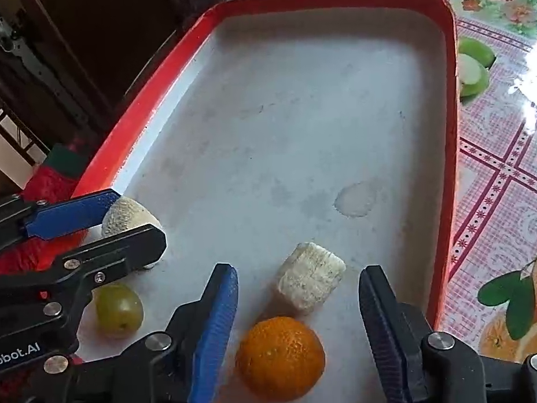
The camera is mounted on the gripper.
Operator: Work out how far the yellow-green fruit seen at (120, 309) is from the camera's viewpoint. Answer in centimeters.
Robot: The z-distance from the camera to the yellow-green fruit seen at (120, 309) is 14.9cm.
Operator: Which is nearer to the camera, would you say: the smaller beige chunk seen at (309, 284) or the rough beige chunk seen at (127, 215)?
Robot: When the smaller beige chunk seen at (309, 284) and the rough beige chunk seen at (127, 215) are compared by distance to the camera, the closer is the smaller beige chunk.
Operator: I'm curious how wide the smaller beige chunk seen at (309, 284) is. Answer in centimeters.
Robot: The real width of the smaller beige chunk seen at (309, 284) is roughly 2.3cm.
